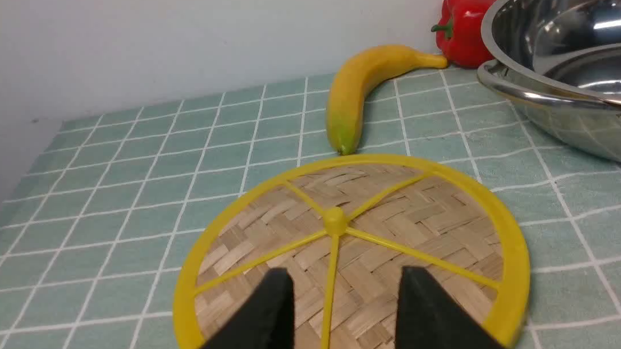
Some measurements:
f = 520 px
point [560, 209] z distance from camera - 33.6cm.
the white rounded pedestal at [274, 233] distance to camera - Can't see any white rounded pedestal.
distance from point [24, 154] to the lid at [423, 222] - 52.5cm.
